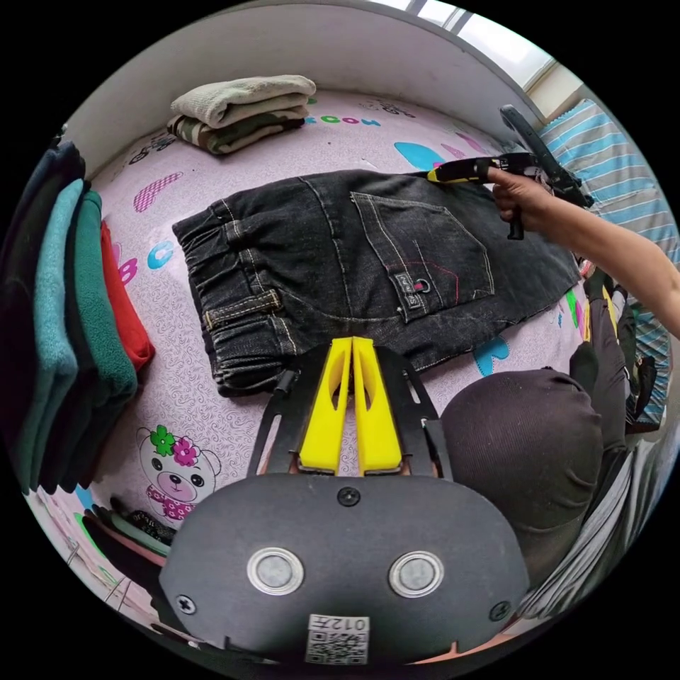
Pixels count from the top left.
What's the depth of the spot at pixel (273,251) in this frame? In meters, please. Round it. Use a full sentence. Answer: Relative to the camera, the spot at pixel (273,251) sits at a depth of 0.17 meters.
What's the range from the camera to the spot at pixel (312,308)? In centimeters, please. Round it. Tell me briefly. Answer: The spot at pixel (312,308) sits 18 centimeters from the camera.
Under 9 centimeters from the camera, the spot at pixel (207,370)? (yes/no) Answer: no
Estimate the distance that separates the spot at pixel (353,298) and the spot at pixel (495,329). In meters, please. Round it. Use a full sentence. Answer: The estimated distance from the spot at pixel (495,329) to the spot at pixel (353,298) is 0.18 meters.
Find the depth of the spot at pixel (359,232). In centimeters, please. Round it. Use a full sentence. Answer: Relative to the camera, the spot at pixel (359,232) sits at a depth of 20 centimeters.
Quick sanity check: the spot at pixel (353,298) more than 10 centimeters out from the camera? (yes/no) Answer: yes
